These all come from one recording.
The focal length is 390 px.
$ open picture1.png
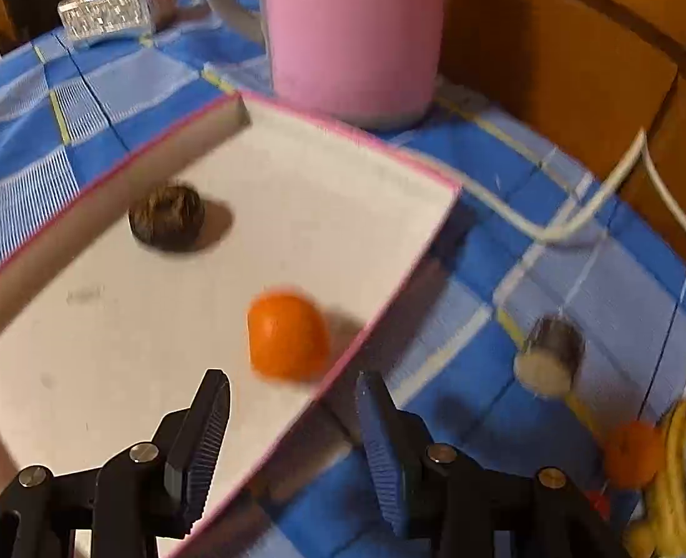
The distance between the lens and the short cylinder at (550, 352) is 168 mm.
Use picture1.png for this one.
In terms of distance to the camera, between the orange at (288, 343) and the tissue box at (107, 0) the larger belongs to the tissue box.
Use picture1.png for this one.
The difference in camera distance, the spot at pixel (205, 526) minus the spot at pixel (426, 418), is -42 mm.
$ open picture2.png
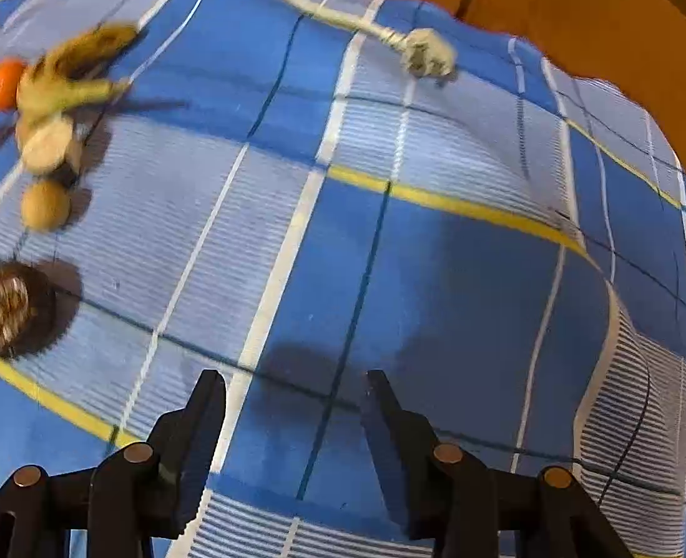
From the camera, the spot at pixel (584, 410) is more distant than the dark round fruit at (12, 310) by 55 mm.
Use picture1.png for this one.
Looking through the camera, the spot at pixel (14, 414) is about 142 mm away.
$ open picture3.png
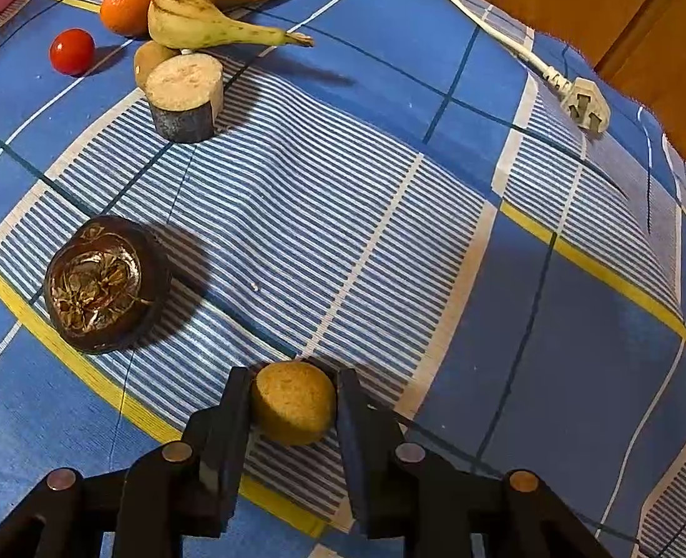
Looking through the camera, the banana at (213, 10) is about 129 mm away.
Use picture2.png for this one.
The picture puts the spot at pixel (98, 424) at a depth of 126 mm.
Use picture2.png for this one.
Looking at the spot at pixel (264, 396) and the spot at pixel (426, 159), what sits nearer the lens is the spot at pixel (264, 396).
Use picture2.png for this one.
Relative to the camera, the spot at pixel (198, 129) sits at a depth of 190 mm.
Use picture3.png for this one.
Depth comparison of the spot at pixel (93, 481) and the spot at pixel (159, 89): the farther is the spot at pixel (159, 89).
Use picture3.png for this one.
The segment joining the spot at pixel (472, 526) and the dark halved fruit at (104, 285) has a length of 116 mm.
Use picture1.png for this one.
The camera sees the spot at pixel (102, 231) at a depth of 215 mm.
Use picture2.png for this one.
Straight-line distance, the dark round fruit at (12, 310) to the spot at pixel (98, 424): 61 mm.
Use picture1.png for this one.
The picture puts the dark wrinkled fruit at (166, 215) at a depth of 200 mm.
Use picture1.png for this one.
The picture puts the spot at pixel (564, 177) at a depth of 289 mm.
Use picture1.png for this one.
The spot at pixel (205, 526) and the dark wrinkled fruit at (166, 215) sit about 165 mm from each other.
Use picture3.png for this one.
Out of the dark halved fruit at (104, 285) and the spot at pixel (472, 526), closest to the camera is the spot at pixel (472, 526).
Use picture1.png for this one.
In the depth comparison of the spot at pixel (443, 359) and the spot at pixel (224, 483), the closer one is the spot at pixel (224, 483).
